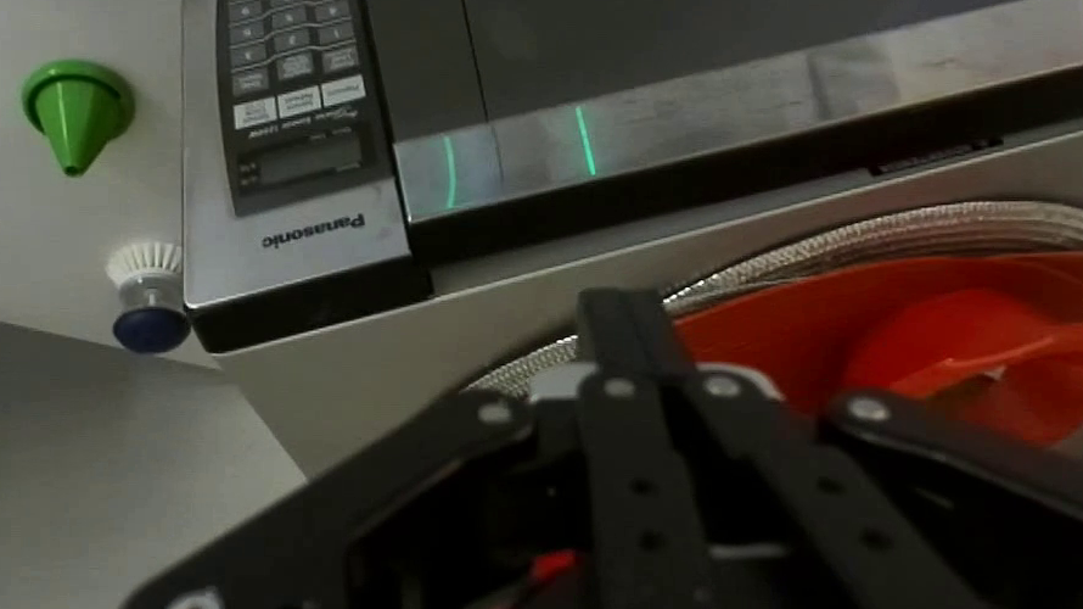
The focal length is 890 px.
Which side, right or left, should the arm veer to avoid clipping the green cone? right
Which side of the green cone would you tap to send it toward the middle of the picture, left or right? left
